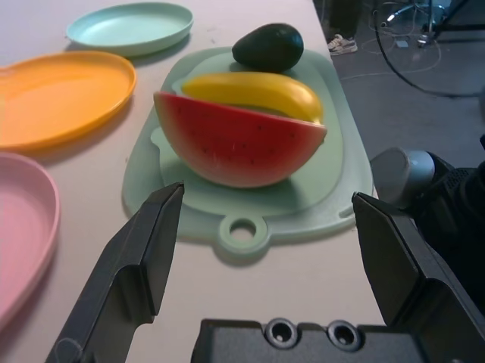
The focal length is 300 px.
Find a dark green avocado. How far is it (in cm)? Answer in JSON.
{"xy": [271, 48], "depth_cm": 35.0}
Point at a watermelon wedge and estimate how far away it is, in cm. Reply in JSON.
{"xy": [238, 147], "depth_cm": 21.4}
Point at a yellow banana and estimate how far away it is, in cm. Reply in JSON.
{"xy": [271, 91], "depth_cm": 31.6}
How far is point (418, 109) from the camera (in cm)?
157.3
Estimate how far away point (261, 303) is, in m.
0.18
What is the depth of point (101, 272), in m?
0.08
